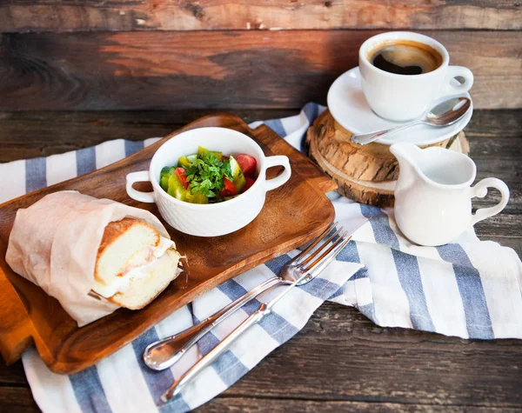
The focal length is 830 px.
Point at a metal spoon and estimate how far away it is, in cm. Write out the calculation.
Pixel: (428, 117)
Endpoints: (351, 141), (471, 104)
Span in the image = √((471 − 351)² + (141 − 104)²) = 126 px
Physical span ≈ 12.5 cm
Distance from the camera = focal length × physical span / span in the image = 830 × 12.5 / 126 = 82.3 cm
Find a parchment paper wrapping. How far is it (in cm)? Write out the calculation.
Pixel: (68, 248)
Endpoints: (49, 293), (87, 196)
Span in the image = √((87 − 49)² + (293 − 196)²) = 104 px
Physical span ≈ 9.0 cm
Distance from the camera = focal length × physical span / span in the image = 830 × 9.0 / 104 = 71.8 cm
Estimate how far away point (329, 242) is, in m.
0.78
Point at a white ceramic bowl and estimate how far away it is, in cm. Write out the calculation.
Pixel: (210, 211)
Endpoints: (128, 190), (290, 175)
Span in the image = √((290 − 128)² + (190 − 175)²) = 163 px
Physical span ≈ 14.9 cm
Distance from the camera = focal length × physical span / span in the image = 830 × 14.9 / 163 = 75.9 cm
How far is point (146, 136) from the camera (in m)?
0.94
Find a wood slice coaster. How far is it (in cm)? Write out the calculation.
Pixel: (361, 161)
Endpoints: (307, 150), (465, 154)
Span in the image = √((465 − 307)² + (154 − 150)²) = 158 px
Physical span ≈ 16.0 cm
Distance from the camera = focal length × physical span / span in the image = 830 × 16.0 / 158 = 84.1 cm
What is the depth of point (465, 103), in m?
0.83
